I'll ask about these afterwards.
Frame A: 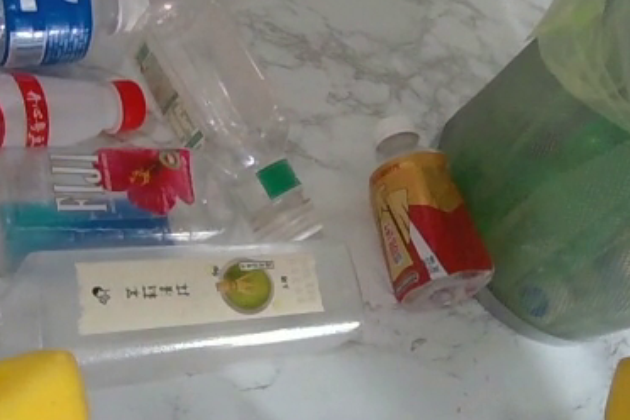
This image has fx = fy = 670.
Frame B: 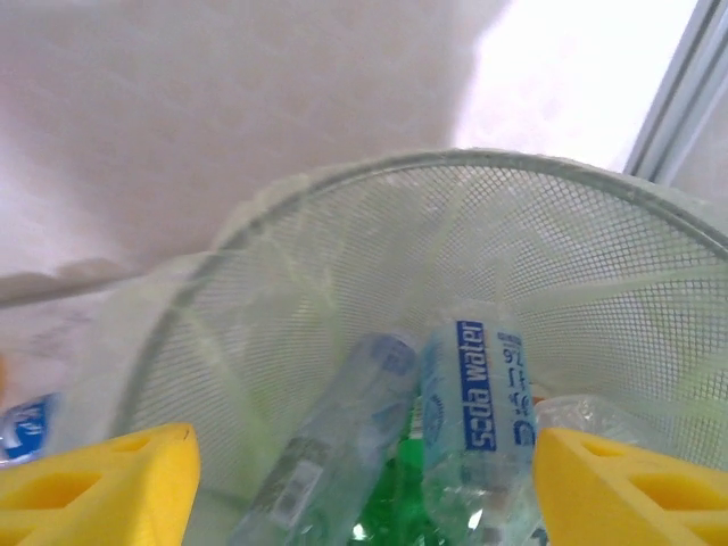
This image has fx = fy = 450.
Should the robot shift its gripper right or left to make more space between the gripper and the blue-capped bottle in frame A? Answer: Right
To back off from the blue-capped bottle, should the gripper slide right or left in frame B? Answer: Left
